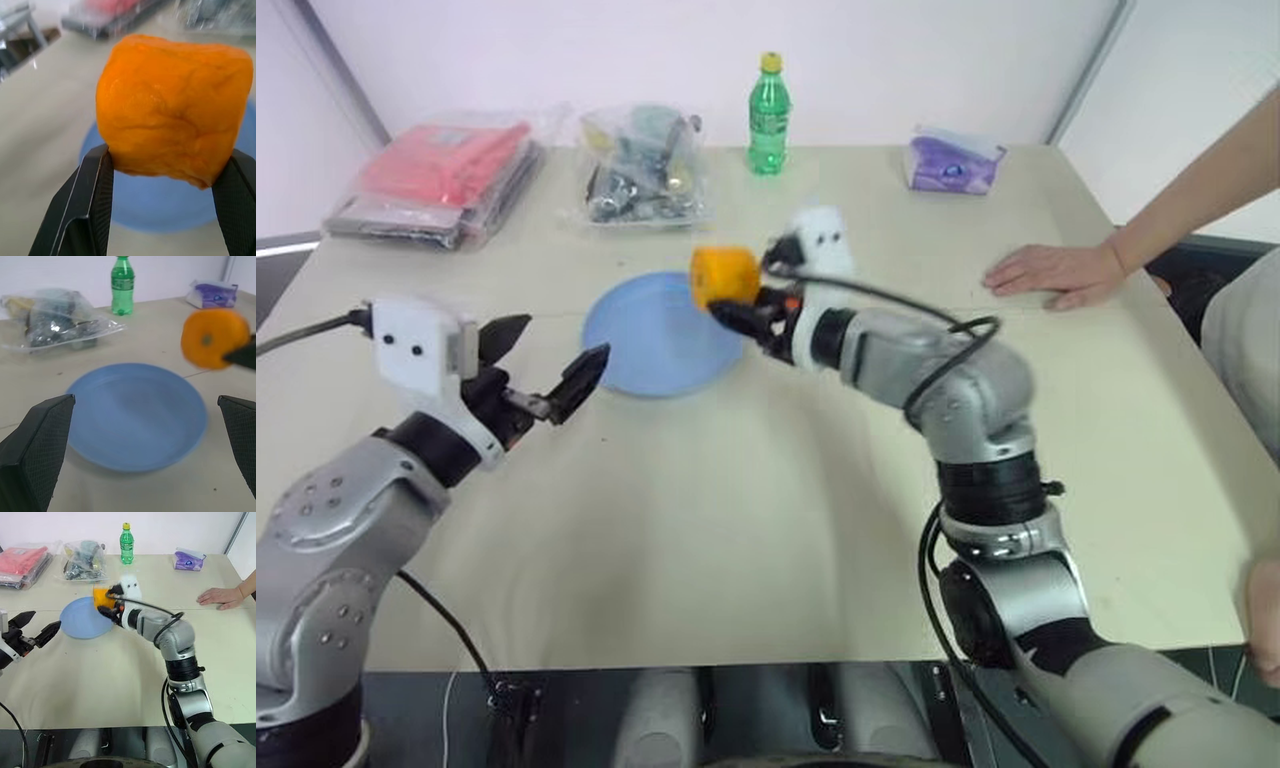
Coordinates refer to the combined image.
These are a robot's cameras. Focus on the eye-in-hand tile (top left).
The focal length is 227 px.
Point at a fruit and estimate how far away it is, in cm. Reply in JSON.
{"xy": [173, 109], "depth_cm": 6.9}
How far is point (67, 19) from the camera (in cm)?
58.8
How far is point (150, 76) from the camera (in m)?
0.071
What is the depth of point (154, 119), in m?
0.071
